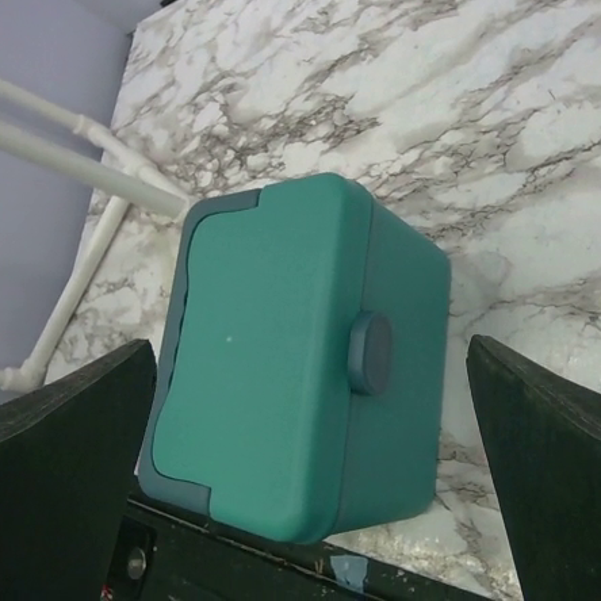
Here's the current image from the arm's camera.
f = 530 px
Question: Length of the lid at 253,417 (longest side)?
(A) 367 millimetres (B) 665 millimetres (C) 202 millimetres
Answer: C

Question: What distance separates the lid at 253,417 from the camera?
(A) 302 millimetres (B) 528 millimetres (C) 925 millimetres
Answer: A

